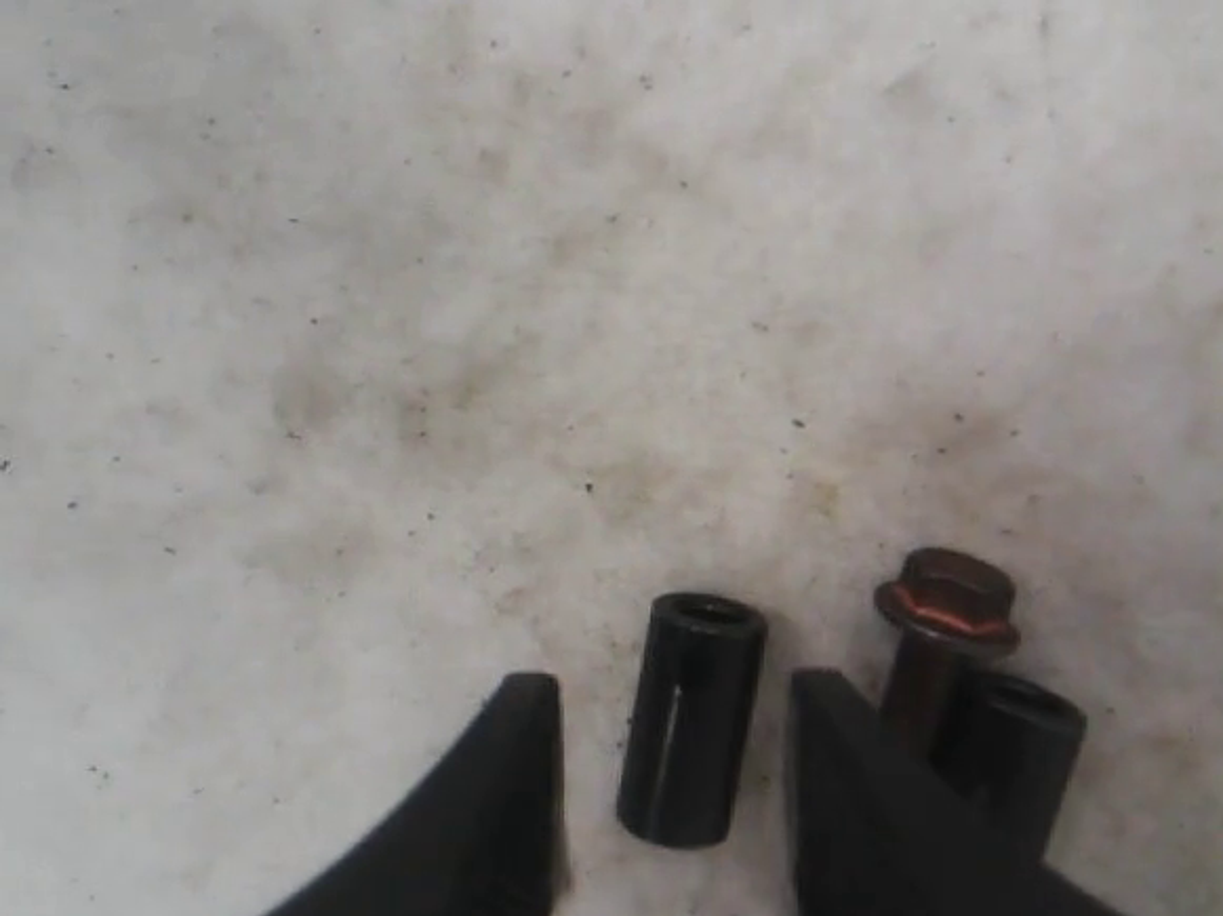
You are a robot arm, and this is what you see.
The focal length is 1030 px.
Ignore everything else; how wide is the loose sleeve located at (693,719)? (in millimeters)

about 17 millimeters

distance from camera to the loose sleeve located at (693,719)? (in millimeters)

about 147 millimeters

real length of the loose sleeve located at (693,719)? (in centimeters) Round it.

about 4 centimeters

